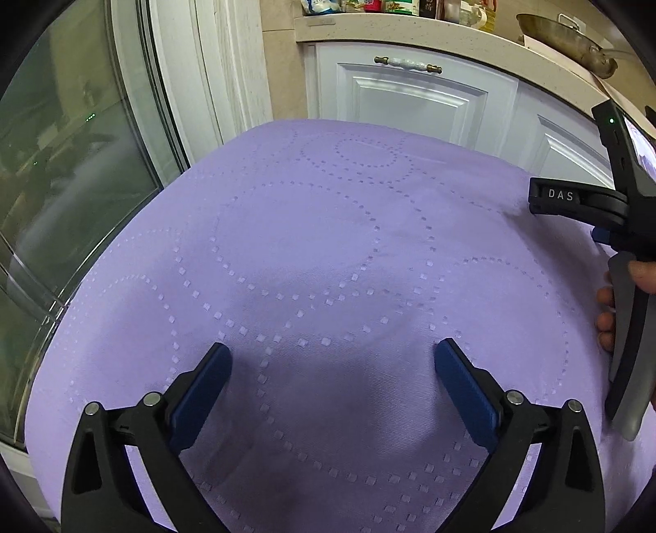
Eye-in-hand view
From where the camera is, is the surface at (353, 182) the more distant one compared to the surface at (228, 443)? Reply YES or NO.
YES
What is the direct line distance between the surface at (497, 348) and the purple tablecloth at (320, 245)? Write NOT_FOUND for anything that's not in the picture.
4.5in
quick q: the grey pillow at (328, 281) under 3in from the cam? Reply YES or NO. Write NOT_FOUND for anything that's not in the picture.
NOT_FOUND
